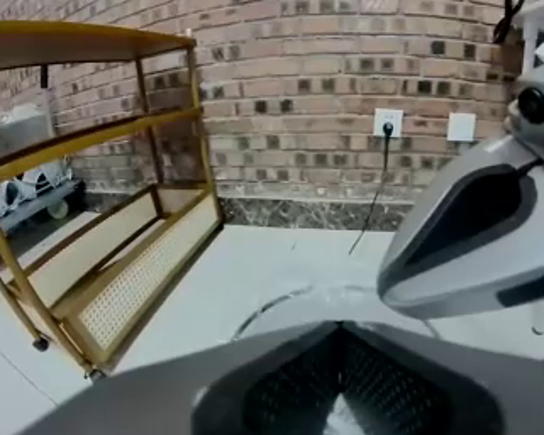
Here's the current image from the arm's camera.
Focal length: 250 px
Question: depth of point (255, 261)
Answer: The camera sees point (255, 261) at a depth of 32.6 in.

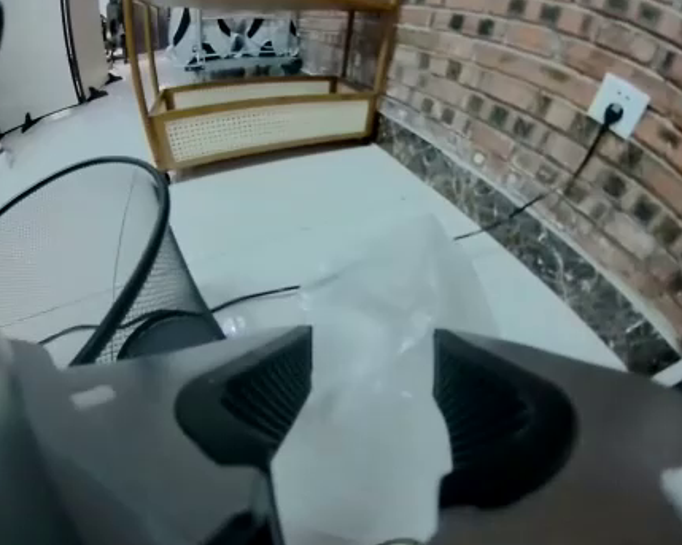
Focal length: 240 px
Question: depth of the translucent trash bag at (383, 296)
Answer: The camera sees the translucent trash bag at (383, 296) at a depth of 16.8 in.

